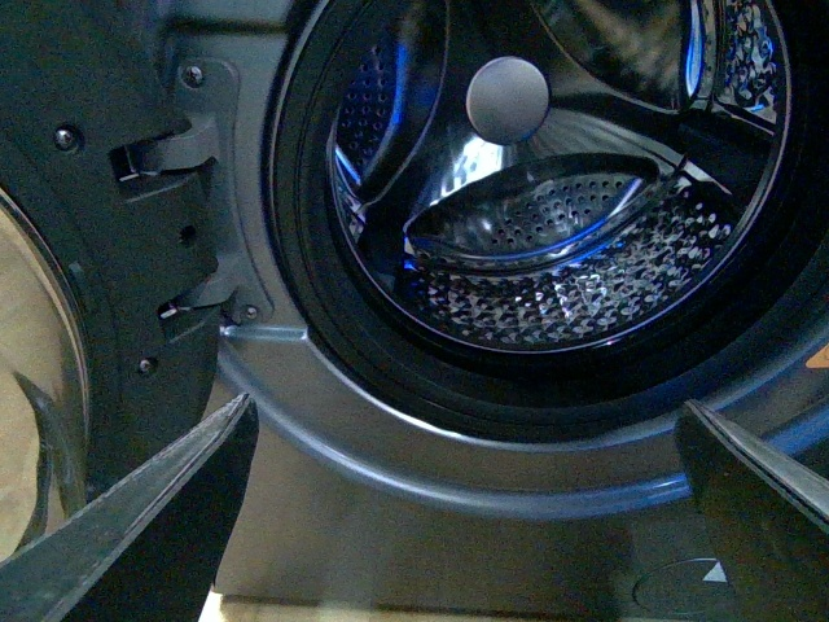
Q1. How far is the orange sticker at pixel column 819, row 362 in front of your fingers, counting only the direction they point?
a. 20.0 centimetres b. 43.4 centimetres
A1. a.

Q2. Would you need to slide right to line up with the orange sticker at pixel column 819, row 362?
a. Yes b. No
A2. a.

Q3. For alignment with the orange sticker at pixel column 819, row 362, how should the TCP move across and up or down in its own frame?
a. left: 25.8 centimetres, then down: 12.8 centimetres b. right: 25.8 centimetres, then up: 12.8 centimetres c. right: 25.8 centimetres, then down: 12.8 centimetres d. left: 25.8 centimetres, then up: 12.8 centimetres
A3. c.

